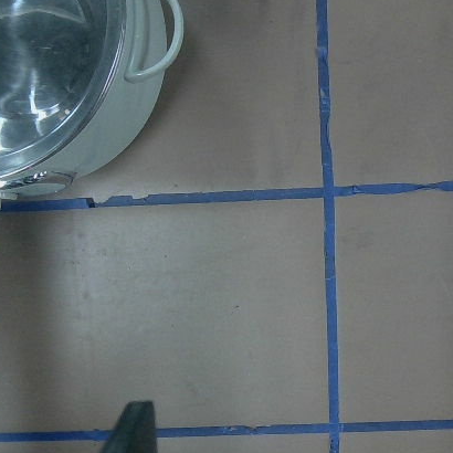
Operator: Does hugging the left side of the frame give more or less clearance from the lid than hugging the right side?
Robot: Less
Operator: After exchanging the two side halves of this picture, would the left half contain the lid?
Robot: No
